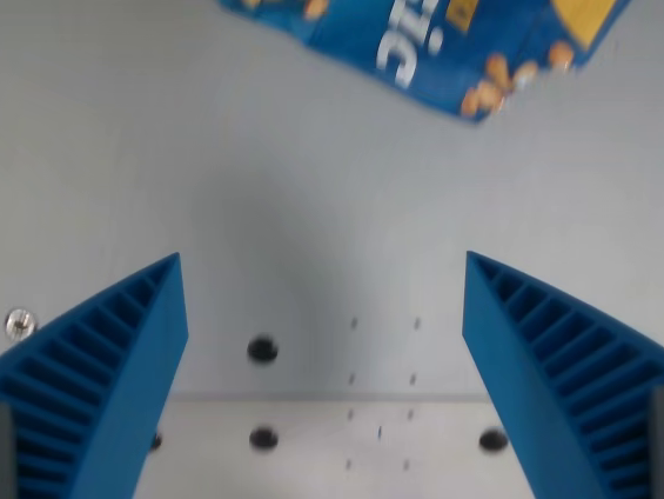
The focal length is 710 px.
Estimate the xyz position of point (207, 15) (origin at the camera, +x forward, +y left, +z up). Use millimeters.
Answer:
(340, 59, 110)

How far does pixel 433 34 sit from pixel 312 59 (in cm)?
6.0

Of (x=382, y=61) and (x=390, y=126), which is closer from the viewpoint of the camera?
(x=382, y=61)

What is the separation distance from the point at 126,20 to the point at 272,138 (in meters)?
0.09

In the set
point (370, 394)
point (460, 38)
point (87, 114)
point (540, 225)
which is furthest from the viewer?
point (370, 394)

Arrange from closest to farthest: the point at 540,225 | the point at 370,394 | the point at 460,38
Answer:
the point at 460,38, the point at 540,225, the point at 370,394

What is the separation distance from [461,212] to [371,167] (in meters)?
0.05

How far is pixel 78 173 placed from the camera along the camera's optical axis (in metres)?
0.37

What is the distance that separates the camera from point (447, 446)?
1.432 ft

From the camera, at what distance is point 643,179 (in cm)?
37.3

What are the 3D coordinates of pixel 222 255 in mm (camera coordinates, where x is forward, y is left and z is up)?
(386, 60, -4)

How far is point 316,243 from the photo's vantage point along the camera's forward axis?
0.38 meters

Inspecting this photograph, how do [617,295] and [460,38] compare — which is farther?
[617,295]

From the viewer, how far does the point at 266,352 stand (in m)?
0.41

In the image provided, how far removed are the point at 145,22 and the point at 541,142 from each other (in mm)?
203

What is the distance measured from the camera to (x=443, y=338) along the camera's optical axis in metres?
0.41

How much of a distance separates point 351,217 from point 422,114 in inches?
2.53

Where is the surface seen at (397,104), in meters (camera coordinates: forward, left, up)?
(0.357, -0.033, 0.073)

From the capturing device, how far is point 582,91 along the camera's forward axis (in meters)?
0.35

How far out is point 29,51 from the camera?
1.129 ft

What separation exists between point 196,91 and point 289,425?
204 millimetres

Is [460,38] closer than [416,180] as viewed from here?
Yes

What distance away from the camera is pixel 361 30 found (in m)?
0.33
